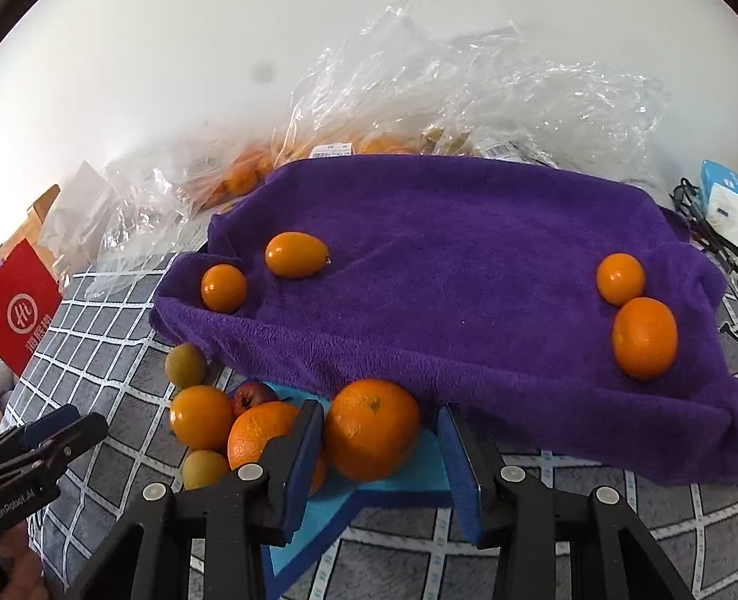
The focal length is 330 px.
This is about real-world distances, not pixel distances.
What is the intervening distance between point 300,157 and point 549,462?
0.359m

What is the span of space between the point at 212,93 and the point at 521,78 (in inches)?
16.55

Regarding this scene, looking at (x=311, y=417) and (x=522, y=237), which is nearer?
(x=311, y=417)

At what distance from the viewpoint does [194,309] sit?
0.163 meters

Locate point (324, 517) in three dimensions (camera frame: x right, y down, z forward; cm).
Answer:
(-1.9, 8.8, 11.3)

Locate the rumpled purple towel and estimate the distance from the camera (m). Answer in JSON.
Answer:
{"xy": [454, 262], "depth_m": 0.202}

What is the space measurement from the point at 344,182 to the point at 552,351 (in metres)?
0.223

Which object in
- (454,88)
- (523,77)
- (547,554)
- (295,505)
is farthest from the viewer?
(454,88)

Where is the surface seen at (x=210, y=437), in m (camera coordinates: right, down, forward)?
(-0.073, 0.061, 0.128)

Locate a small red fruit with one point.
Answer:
(251, 397)

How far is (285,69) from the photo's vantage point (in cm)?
35.2

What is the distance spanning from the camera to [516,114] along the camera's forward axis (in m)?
0.273

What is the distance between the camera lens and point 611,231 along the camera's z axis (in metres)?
0.200

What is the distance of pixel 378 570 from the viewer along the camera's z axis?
9.3 centimetres

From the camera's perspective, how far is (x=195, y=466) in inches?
4.59

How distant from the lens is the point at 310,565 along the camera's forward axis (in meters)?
0.097

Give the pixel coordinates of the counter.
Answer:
[667,540]

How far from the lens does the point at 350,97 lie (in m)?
0.325

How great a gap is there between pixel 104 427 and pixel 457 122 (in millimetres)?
394

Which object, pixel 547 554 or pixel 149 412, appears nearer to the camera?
pixel 547 554
